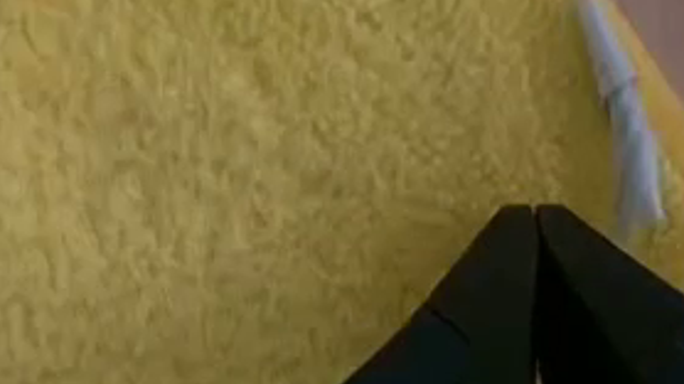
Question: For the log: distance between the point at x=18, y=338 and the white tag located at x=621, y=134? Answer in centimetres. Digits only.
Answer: 8.5

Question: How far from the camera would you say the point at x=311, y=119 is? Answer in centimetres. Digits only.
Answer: 11.4

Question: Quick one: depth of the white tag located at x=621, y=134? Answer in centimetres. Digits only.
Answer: 10.8

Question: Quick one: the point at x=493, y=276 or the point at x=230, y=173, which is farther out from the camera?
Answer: point at x=230, y=173

